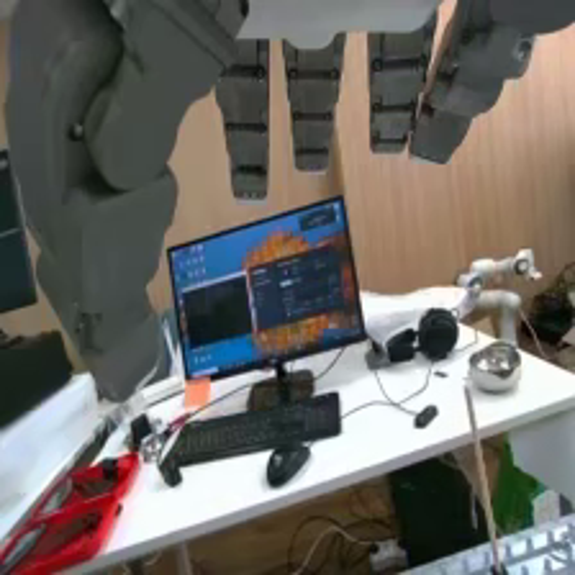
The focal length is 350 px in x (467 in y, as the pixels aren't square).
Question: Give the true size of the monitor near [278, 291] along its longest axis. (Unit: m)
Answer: ~0.540 m

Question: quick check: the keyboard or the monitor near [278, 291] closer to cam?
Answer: the keyboard

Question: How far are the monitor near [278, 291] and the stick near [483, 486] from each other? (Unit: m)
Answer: ~0.762 m

